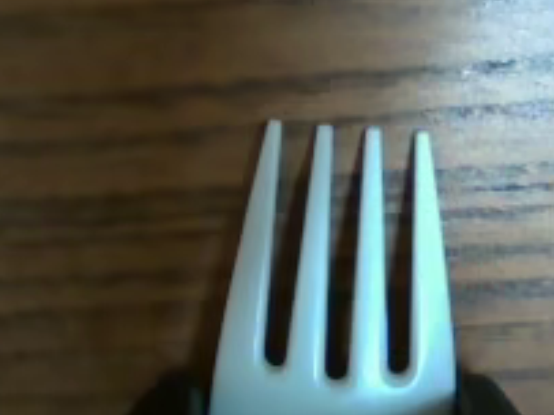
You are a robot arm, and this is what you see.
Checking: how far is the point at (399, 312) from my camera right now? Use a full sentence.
The point at (399, 312) sits 9.6 cm from the camera.

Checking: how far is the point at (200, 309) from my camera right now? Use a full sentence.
The point at (200, 309) sits 10.0 cm from the camera.

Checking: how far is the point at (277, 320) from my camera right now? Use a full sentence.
The point at (277, 320) sits 9.6 cm from the camera.

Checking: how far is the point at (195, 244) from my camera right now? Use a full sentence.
The point at (195, 244) sits 9.8 cm from the camera.

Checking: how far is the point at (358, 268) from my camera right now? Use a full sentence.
The point at (358, 268) sits 9.5 cm from the camera.

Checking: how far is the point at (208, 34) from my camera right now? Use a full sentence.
The point at (208, 34) sits 9.2 cm from the camera.

